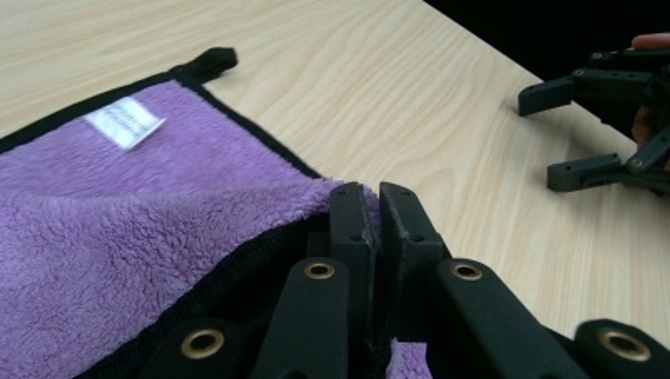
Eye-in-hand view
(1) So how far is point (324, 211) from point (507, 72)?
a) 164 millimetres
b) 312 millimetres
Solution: b)
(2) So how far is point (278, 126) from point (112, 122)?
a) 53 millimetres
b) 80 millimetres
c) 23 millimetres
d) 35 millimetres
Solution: b)
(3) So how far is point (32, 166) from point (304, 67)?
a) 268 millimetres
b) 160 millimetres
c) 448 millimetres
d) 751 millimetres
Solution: b)
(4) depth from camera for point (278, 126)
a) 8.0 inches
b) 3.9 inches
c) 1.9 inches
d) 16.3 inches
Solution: a)
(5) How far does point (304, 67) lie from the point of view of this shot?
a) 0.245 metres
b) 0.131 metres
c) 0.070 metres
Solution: a)
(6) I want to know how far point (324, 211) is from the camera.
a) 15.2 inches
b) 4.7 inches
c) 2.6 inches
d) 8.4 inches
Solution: b)
